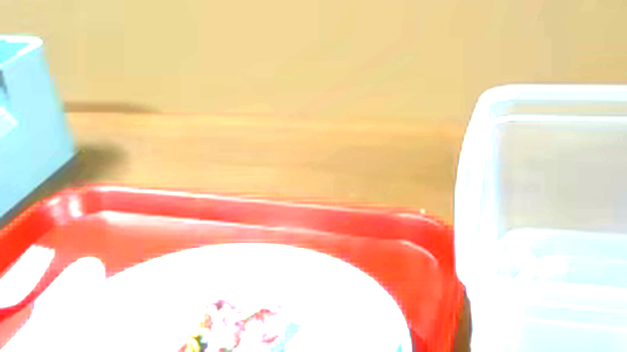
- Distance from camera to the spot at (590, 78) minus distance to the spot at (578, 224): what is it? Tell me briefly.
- Roughly 6.0 inches farther from the camera.
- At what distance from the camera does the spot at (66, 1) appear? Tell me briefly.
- Somewhere near 26.6 inches.
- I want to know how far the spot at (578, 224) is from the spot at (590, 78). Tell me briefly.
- I get 7.6 inches.
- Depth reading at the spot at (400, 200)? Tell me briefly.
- Approximately 20.6 inches.
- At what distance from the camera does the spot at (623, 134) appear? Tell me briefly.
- That's 15.6 inches.
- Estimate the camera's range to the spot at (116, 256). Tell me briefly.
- Estimated at 18.9 inches.
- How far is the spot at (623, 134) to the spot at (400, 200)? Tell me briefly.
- approx 6.5 inches
